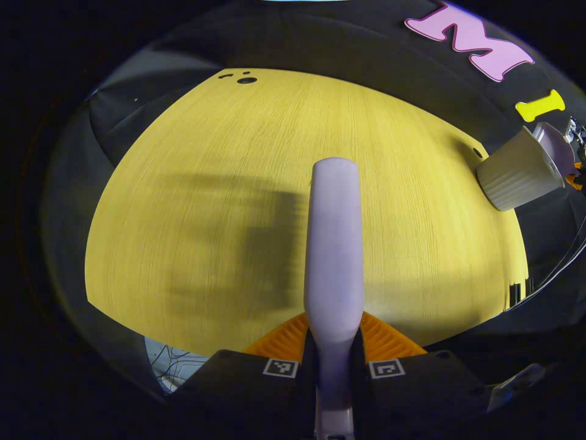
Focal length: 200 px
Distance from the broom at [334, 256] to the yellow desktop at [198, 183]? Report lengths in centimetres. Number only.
22.4
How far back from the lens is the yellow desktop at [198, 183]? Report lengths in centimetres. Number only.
24.6
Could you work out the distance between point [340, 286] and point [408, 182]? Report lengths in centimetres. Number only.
28.0
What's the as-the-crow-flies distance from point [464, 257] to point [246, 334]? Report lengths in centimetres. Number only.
37.5
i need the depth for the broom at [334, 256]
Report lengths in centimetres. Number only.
10.7
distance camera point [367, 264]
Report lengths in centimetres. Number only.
22.7
